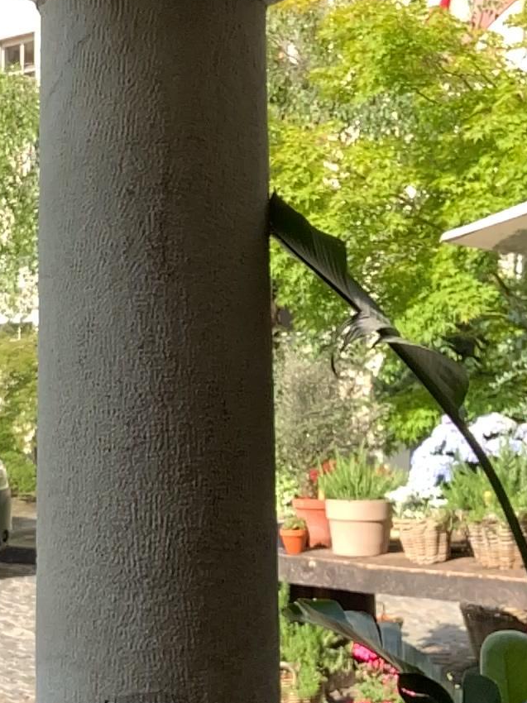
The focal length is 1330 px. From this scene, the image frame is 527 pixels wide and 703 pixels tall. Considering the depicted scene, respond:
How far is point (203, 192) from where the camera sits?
190 centimetres

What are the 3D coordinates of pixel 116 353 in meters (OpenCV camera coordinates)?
(-0.21, 0.00, 1.86)

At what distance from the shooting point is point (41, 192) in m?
1.95

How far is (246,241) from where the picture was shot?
6.39ft

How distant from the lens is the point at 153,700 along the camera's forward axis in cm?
184

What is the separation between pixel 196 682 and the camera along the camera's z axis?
1.85 meters

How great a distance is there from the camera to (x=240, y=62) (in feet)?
6.38

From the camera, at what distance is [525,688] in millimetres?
2115

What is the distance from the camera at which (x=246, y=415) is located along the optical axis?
1.93 meters

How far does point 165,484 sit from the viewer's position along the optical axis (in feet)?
6.08
